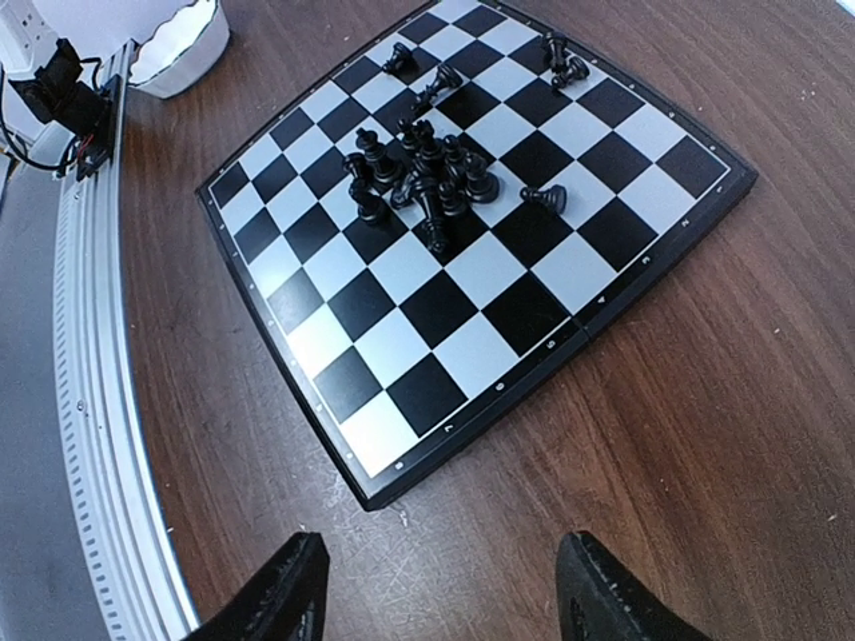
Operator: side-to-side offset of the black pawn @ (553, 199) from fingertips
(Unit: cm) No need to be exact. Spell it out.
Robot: right: six centimetres
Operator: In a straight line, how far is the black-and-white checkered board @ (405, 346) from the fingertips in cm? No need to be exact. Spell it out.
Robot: fifteen centimetres
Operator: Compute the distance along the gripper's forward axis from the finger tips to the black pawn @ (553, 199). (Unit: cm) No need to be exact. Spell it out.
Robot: seventeen centimetres
